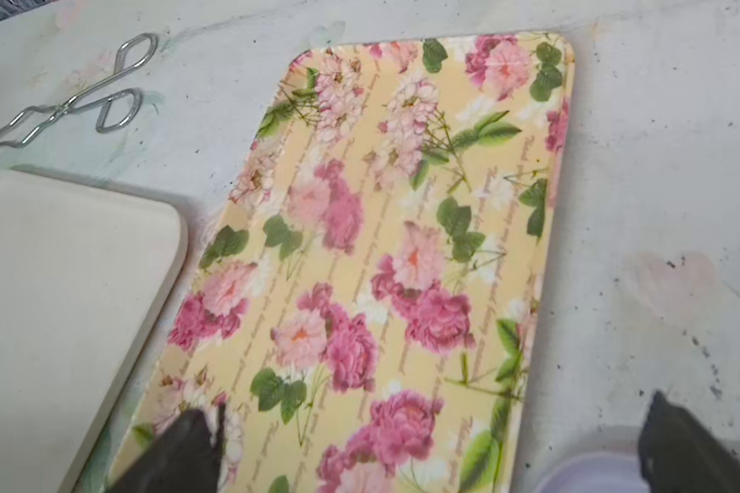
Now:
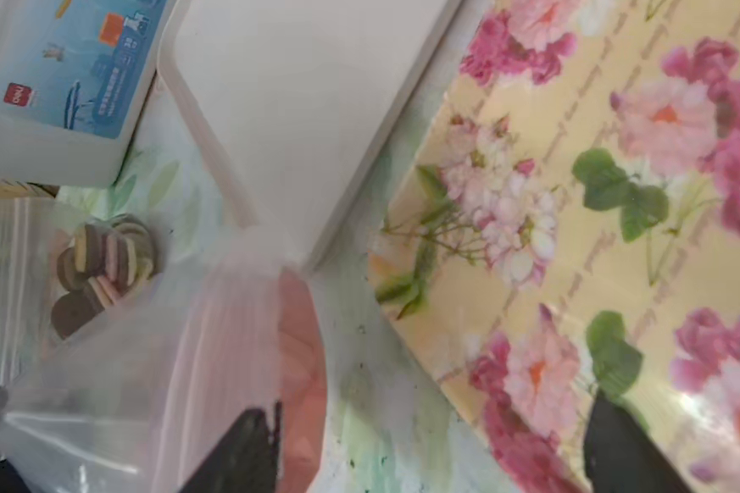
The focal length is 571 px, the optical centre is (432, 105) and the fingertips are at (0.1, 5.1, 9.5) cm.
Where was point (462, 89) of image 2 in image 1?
[170, 356]
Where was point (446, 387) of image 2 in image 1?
out of view
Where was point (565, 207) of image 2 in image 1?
[247, 417]
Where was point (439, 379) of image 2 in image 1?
out of view
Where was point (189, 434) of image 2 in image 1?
out of view
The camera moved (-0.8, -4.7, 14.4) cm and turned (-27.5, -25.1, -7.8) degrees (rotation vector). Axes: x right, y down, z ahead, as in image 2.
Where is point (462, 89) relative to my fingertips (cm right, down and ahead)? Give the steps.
Same point in image 1: (170, 356)
Lens distortion: small, but non-square pixels can throw off triangulation
Depth by eye ≈ 24.3 cm
Right of the camera = (x − centre x) × depth ÷ focal length = (462 − 432) × 24.3 ÷ 571 = 1.3 cm
Down from the camera = (y − centre y) × depth ÷ focal length = (89 − 105) × 24.3 ÷ 571 = -0.7 cm
From the fingertips = (right, down, depth) − fingertips = (1.3, -0.7, 24.3) − (0.1, 5.1, 9.5) = (1.2, -5.8, 14.8) cm
Would closing now pinch that exact spot? no
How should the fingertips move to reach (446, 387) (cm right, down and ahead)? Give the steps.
Same point in image 1: out of view, so can't triangulate
Depth by eye ≈ 20.6 cm
Right of the camera ≈ 0.5 cm
Down from the camera ≈ 9.5 cm
From the fingertips = (right, down, depth) − fingertips = (0.5, 9.5, 20.6) − (0.1, 5.1, 9.5) = (0.4, 4.4, 11.1) cm
Would closing now pinch that exact spot? no
